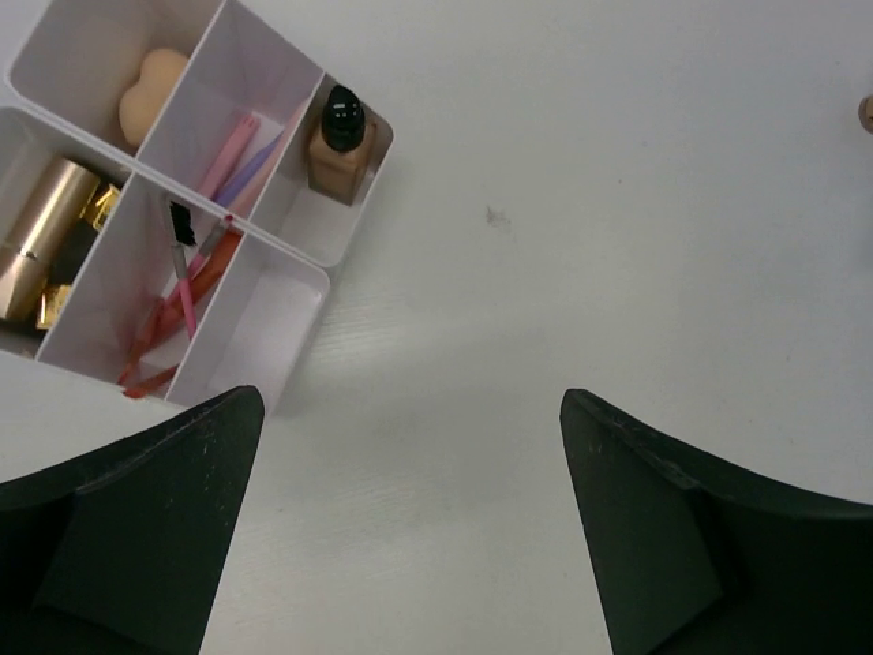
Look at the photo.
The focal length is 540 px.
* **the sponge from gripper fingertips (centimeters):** 24
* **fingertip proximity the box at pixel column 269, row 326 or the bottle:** bottle
